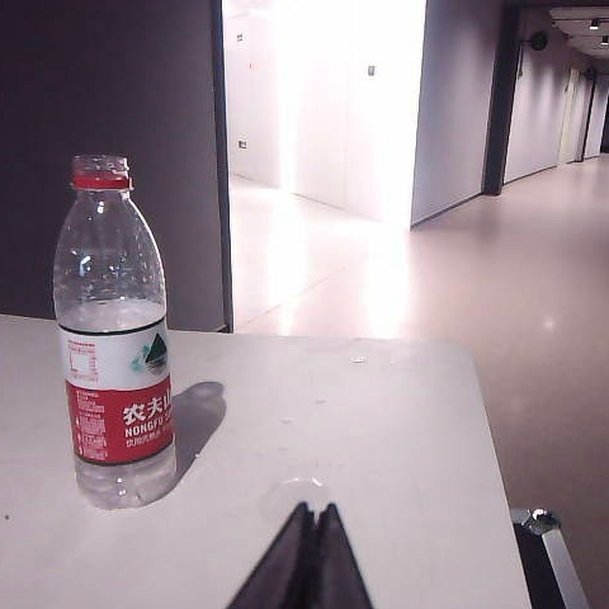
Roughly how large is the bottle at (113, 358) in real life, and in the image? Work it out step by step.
Actual span ≈ 22.8 cm
Edges: (99, 155), (124, 506)
Span in the image = √((124 - 99)² + (506 - 155)²) = 352 px
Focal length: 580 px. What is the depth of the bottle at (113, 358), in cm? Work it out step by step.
Depth = focal length × actual span / span in the image = 580 × 22.8 / 352 = 37.6 cm
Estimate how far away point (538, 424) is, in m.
2.110
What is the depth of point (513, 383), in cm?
241.7
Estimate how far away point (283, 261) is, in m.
4.028
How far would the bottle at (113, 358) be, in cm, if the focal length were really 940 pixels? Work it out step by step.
Depth = focal length × actual span / span in the image = 940 × 22.8 / 352 = 60.9 cm
